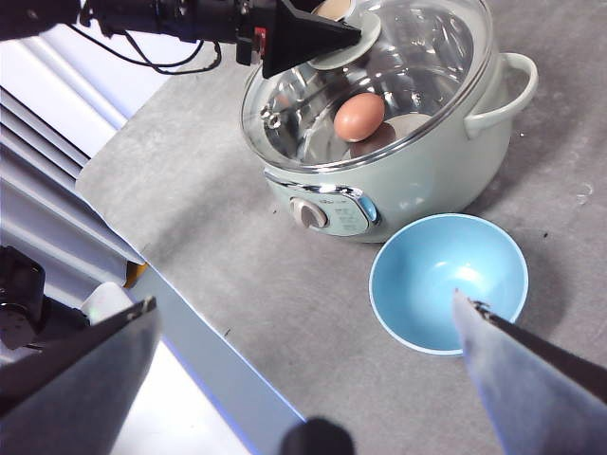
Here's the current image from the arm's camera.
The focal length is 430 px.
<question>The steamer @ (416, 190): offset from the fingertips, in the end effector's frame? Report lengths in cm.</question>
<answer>Right 8.8 cm, down 2.8 cm and forward 22.6 cm.</answer>
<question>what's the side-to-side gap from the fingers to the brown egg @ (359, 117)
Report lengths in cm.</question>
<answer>Right 5.1 cm.</answer>
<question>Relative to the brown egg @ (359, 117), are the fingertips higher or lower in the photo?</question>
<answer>Lower.</answer>
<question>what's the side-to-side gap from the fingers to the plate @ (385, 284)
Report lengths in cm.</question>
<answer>Right 6.6 cm.</answer>
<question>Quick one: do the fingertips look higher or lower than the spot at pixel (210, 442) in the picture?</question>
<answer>Higher.</answer>
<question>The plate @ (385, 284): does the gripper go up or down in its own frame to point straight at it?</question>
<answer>Down.</answer>
